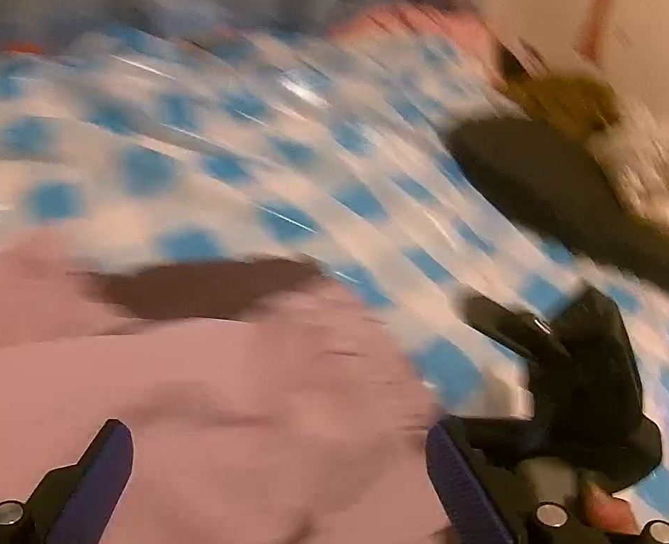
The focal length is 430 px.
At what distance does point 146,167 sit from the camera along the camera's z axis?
440 millimetres

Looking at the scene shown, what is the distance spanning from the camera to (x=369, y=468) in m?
0.234

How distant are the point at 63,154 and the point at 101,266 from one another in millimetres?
188

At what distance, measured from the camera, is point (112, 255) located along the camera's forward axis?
0.348 meters

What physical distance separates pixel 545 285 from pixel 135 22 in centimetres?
83.1

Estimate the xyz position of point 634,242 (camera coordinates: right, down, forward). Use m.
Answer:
(0.460, -0.055, 0.547)

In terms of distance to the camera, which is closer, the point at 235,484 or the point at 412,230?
the point at 235,484

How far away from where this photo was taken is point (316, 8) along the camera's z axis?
86.3 centimetres

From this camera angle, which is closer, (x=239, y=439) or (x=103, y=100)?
(x=239, y=439)

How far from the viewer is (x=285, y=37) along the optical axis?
2.258 feet

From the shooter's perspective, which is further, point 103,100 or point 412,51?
point 412,51

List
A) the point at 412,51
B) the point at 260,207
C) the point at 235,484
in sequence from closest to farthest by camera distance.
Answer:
the point at 235,484
the point at 260,207
the point at 412,51

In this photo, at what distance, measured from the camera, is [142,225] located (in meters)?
0.389

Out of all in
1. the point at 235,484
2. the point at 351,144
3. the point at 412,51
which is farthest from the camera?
the point at 412,51

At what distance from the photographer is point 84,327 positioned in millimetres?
267

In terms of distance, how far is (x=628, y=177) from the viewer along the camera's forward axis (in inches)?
24.20

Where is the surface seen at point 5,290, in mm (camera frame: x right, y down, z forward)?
(-243, 9, 256)

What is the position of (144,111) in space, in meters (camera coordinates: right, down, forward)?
(-0.227, -0.204, 0.474)

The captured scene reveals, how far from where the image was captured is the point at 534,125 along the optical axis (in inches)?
28.13

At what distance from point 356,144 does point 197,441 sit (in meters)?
0.468

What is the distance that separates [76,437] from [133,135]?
0.369 metres

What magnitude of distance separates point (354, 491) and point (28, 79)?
1.868 feet

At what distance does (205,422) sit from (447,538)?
160mm
